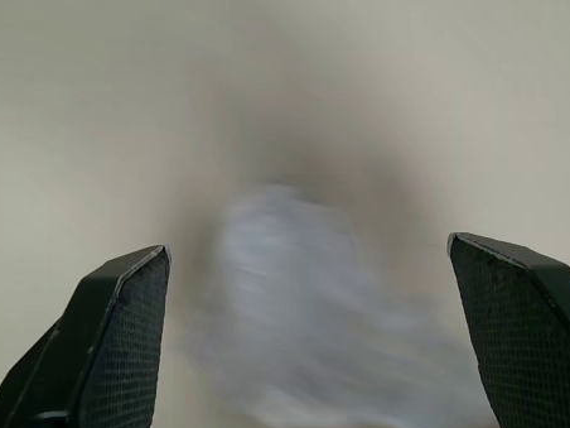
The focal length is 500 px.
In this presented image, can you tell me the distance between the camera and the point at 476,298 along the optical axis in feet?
0.31

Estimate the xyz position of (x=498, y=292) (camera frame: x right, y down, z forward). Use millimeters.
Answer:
(35, 13, 84)

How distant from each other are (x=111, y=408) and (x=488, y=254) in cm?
6.5

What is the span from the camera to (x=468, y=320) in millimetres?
97

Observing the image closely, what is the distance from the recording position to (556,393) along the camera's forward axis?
6.7 cm

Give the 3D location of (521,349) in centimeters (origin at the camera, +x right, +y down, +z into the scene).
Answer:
(3.6, 2.0, 7.6)

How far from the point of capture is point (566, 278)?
7.4 cm

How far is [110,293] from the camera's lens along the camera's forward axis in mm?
71

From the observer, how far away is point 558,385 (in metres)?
0.07

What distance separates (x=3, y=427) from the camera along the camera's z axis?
5.5cm

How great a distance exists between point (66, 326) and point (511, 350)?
2.63 inches

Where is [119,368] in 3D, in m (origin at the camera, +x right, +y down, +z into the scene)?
(-0.023, 0.022, 0.068)

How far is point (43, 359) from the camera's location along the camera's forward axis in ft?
0.20

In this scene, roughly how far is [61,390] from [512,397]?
66mm

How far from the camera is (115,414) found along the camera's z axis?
6.6cm
